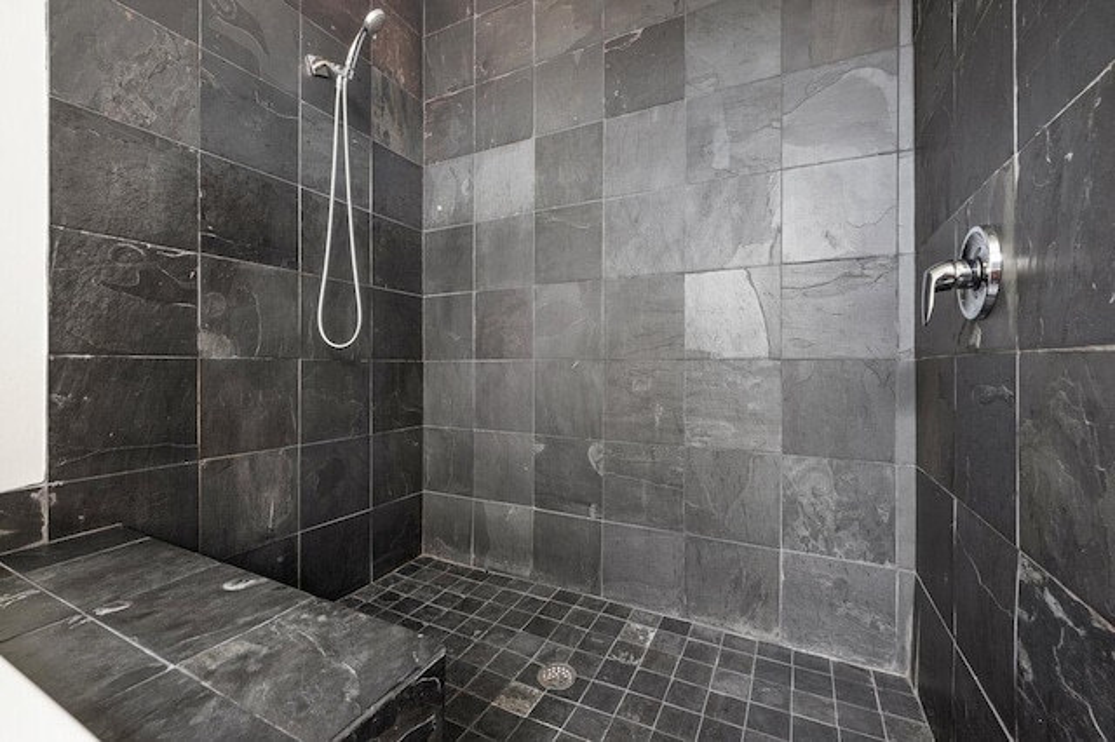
Depth reading at the veined gray tile near (840, 110) in meters? Reply in plain English.
That's 1.31 metres.

What's the distance between the large format slate tile near (121, 180) and the shower control trim near (967, 276) in meters? Reply in plain English.
1.62 metres or so.

Pick the farther one: the shower control trim or the black tile near (121, 415). Reply in plain English.
It's the black tile.

How far from the camera would you say the large format slate tile near (121, 180) is in meters? Reply in plain English.
The depth is 1.13 metres.

Do you think the surface at (89, 171) or the surface at (600, 164) is closer to the camera? Reply in plain English.
Looks like the surface at (89, 171).

